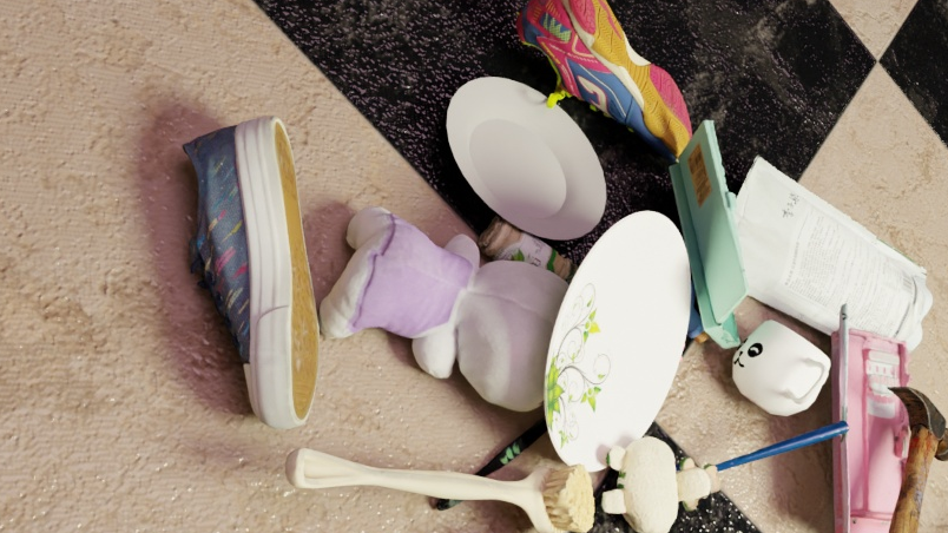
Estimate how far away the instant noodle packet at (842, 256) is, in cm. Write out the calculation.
Edge pixels: (733, 208), (922, 337)
Real size parallel to the image plane ≈ 25.2 cm
Apparent size = √((922 - 733)² + (337 - 208)²) = 229 px
Focal length ≈ 1080 px
Distance from the camera = focal length · real size / apparent size = 1080 · 25.2 / 229 = 118.8 cm
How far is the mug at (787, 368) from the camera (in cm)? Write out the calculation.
Edge pixels: (740, 345), (817, 398)
Real size parallel to the image plane ≈ 9.1 cm
Apparent size = √((817 - 740)² + (398 - 345)²) = 93 px
Distance from the camera = focal length · real size / apparent size = 1080 · 9.1 / 93 = 105.7 cm
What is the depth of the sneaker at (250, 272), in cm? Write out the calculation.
Edge pixels: (234, 124), (281, 429)
Real size parallel to the image plane ≈ 22.7 cm
Apparent size = √((281 - 234)² + (429 - 124)²) = 309 px
Distance from the camera = focal length · real size / apparent size = 1080 · 22.7 / 309 = 79.3 cm
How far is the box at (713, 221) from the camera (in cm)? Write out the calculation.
Edge pixels: (693, 134), (731, 349)
Real size parallel to the image plane ≈ 20.9 cm
Apparent size = √((731 - 693)² + (349 - 134)²) = 218 px
Distance from the camera = focal length · real size / apparent size = 1080 · 20.9 / 218 = 103.5 cm
